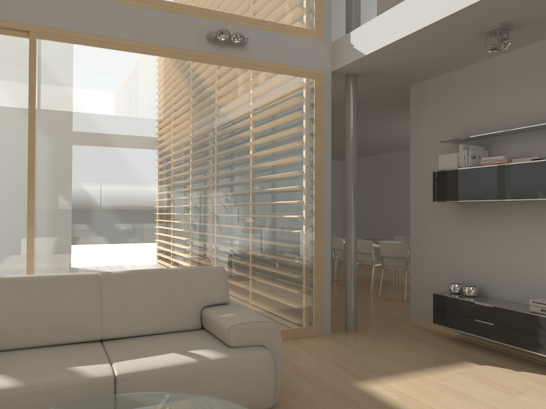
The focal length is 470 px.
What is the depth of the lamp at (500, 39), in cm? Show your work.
Edges: (499, 23), (499, 51)
Real size ≈ 22.2 cm
Apparent size = 51 - 23 = 28 px
Distance from the camera = focal length · real size / apparent size = 470 · 22.2 / 28 = 372.6 cm
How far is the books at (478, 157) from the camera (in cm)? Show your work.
Edges: (469, 155), (488, 155)
Real size ≈ 17.8 cm
Apparent size = 488 - 469 = 19 px
Distance from the camera = focal length · real size / apparent size = 470 · 17.8 / 19 = 440.3 cm
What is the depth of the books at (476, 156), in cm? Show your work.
Edges: (477, 146), (477, 166)
Real size ≈ 18.2 cm
Apparent size = 166 - 146 = 20 px
Distance from the camera = focal length · real size / apparent size = 470 · 18.2 / 20 = 427.7 cm
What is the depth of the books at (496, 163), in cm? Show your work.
Edges: (480, 163), (510, 161)
Real size ≈ 26.8 cm
Apparent size = √((510 - 480)² + (163 - 161)²) = 30 px
Distance from the camera = focal length · real size / apparent size = 470 · 26.8 / 30 = 419.9 cm
